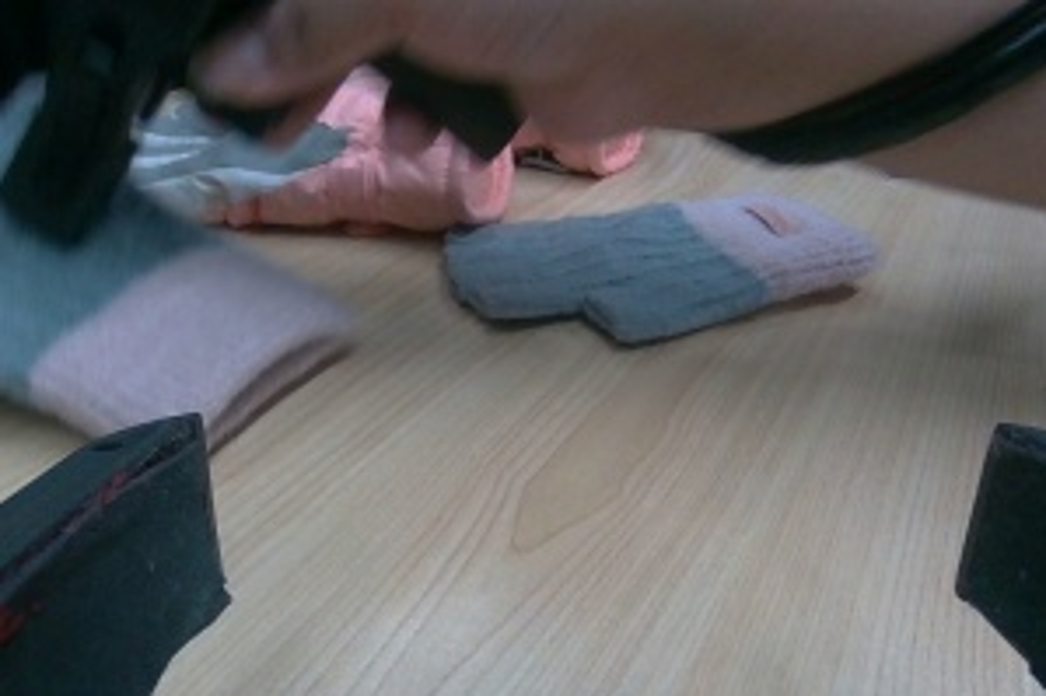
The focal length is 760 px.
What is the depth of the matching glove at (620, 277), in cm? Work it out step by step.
Actual span ≈ 16.2 cm
Edges: (455, 299), (872, 245)
Span in the image = √((872 − 455)² + (299 − 245)²) = 420 px
Distance = focal length × actual span / span in the image = 760 × 16.2 / 420 = 29.3 cm
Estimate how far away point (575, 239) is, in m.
0.312
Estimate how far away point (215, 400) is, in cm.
21.1
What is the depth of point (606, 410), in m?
0.230
